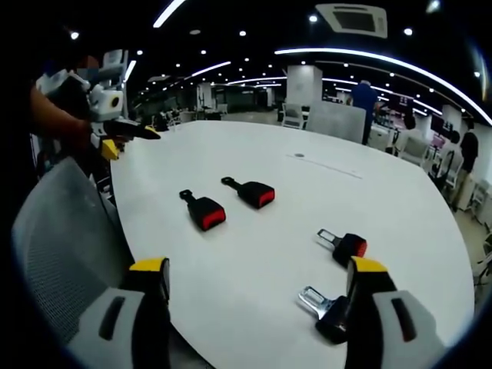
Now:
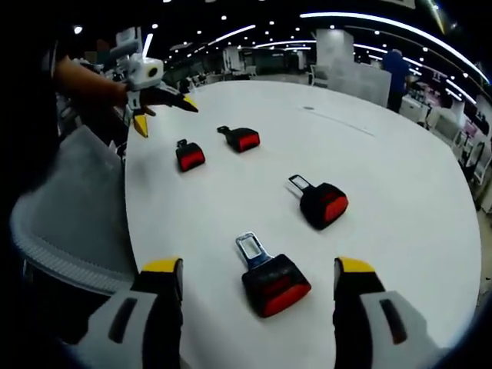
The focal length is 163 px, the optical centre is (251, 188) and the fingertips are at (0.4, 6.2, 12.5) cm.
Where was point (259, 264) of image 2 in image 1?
[327, 309]
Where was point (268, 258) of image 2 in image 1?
[331, 302]
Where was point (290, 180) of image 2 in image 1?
[318, 235]
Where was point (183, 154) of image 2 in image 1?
[203, 213]
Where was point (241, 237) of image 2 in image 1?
[301, 291]
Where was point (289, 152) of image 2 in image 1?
[302, 206]
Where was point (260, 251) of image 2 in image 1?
[323, 298]
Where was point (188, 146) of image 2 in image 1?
[201, 201]
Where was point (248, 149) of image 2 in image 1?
[265, 204]
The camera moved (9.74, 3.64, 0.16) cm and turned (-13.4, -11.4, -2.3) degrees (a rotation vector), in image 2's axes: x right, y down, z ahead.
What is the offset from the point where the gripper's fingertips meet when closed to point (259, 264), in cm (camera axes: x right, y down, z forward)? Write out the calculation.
In image 1: (327, 309)
Lens distortion: too large to triangulate
Depth ≈ 13.4 cm
Right of the camera ≈ 0.7 cm
Down from the camera ≈ 6.8 cm
From the fingertips = (right, down, depth) - fingertips = (0.7, 6.8, 13.4) - (0.4, 6.2, 12.5) = (0.3, 0.6, 0.9) cm
Between the fingers? maybe
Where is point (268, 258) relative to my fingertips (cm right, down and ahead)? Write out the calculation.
In image 1: (331, 302)
Lens distortion: too large to triangulate
Depth ≈ 14.1 cm
Right of the camera ≈ 1.6 cm
Down from the camera ≈ 6.5 cm
From the fingertips = (right, down, depth) - fingertips = (1.6, 6.5, 14.1) - (0.4, 6.2, 12.5) = (1.2, 0.3, 1.6) cm
Between the fingers? no
